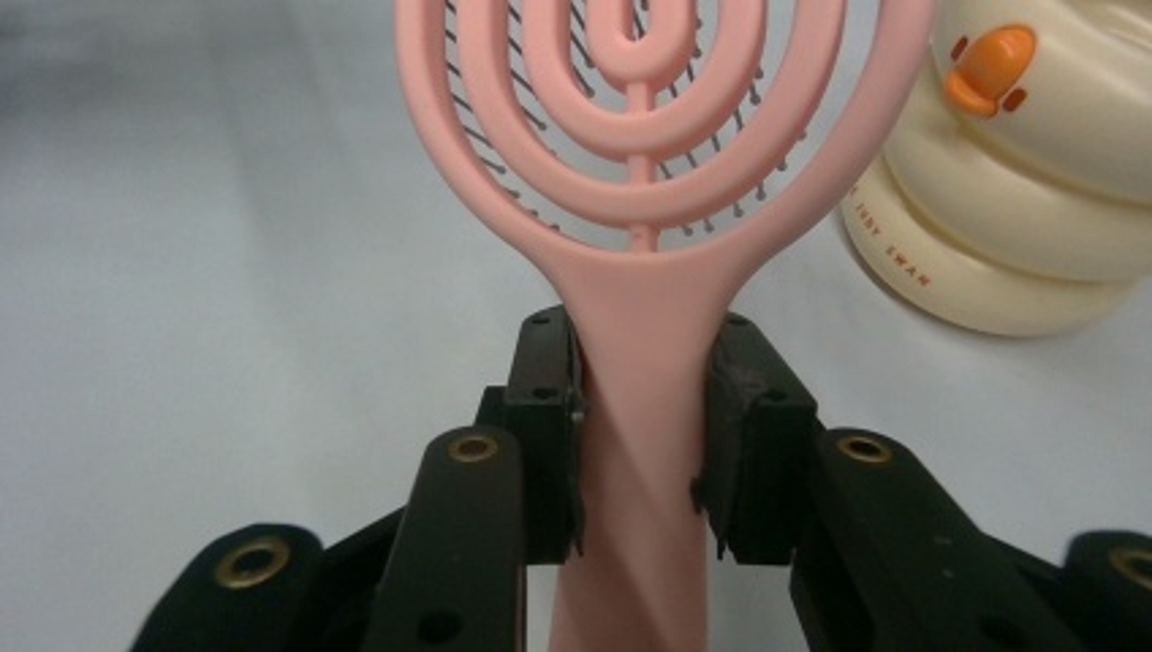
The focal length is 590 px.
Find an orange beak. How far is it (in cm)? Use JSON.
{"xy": [993, 61], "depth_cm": 14.9}
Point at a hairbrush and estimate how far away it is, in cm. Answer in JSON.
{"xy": [645, 80], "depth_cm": 8.1}
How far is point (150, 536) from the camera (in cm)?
15.8
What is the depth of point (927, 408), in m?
0.192
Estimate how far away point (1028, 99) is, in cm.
14.5
